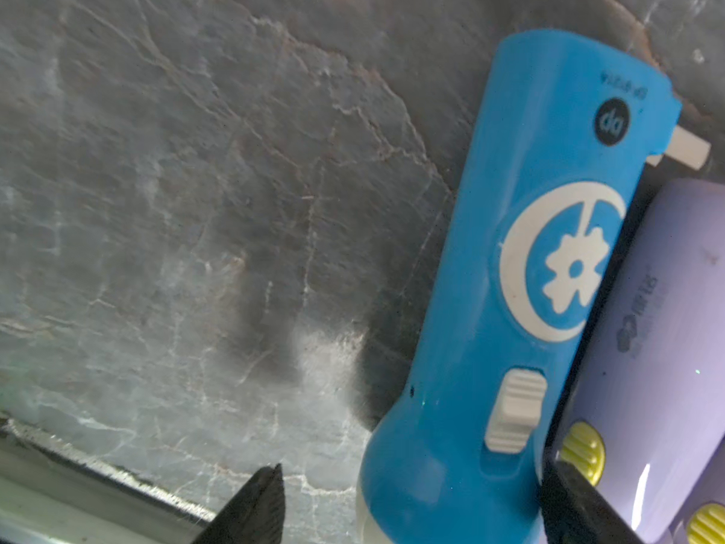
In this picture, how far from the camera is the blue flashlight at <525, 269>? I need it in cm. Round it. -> About 8 cm.
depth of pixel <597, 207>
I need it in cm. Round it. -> I'd estimate 7 cm.
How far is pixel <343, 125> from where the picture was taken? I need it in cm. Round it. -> 10 cm from the camera.
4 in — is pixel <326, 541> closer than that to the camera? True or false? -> false
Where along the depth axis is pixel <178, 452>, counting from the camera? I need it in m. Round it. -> Depth: 0.13 m.
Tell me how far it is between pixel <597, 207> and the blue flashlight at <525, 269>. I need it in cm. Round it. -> About 2 cm, straight-line.
